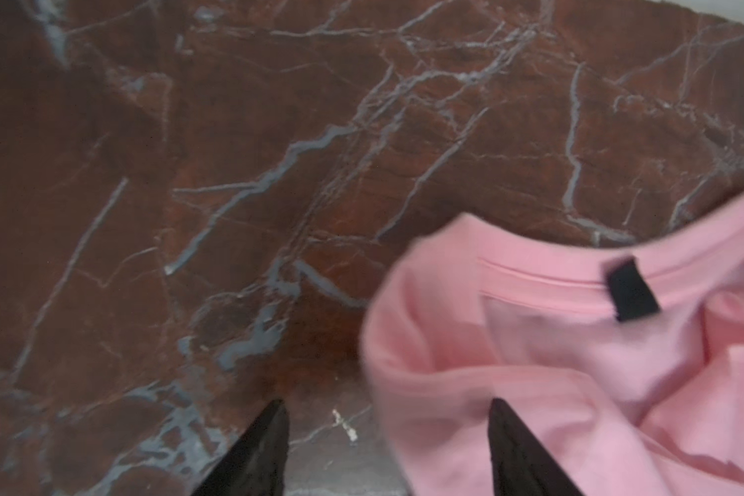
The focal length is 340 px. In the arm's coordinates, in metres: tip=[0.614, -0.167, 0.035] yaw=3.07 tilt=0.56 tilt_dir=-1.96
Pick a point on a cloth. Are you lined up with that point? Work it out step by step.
Cloth: at (635, 370)
Where the gripper would land: (376, 400)
Offset right in the image ≈ 0.094 m
Offset up in the image ≈ 0.004 m
Image right, in the arm's axes = (cos(yaw), sin(yaw)) = (cos(3.07), sin(3.07)) = (-0.997, 0.072)
Image up, in the arm's axes = (-sin(yaw), cos(yaw)) = (-0.072, -0.997)
Move = offset right * image right + offset up * image up = 0.094 * (-0.997, 0.072) + 0.004 * (-0.072, -0.997) = (-0.094, 0.003) m
New position = tip + move = (0.614, -0.167) + (-0.094, 0.003) = (0.520, -0.164) m
Distance to move = sqrt((-0.094)^2 + 0.003^2) = 0.094 m
Lined up (within 0.02 m)? 0.094 >= 0.02, so no
